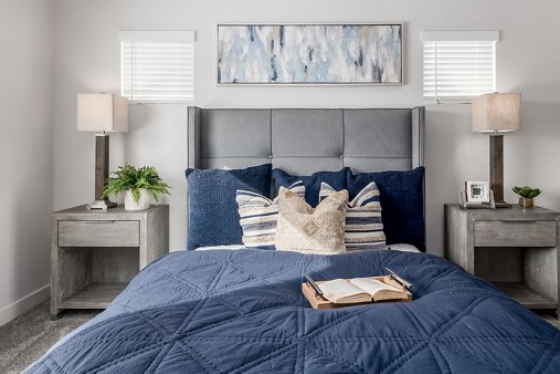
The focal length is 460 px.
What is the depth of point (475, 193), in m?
3.213
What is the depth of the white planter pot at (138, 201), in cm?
312.9
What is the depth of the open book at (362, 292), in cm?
151.1
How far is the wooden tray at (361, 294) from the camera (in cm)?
152.1
